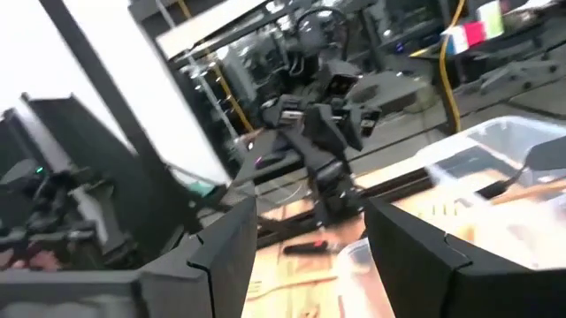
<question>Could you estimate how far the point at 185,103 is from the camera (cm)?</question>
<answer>369.6</answer>
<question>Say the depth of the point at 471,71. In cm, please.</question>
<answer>320.7</answer>
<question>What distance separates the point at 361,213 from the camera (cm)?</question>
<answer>70.2</answer>
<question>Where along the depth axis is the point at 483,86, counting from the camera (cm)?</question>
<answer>309.9</answer>
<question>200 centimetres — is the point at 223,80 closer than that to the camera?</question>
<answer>no</answer>
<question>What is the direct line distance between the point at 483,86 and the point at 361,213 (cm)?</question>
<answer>323.0</answer>
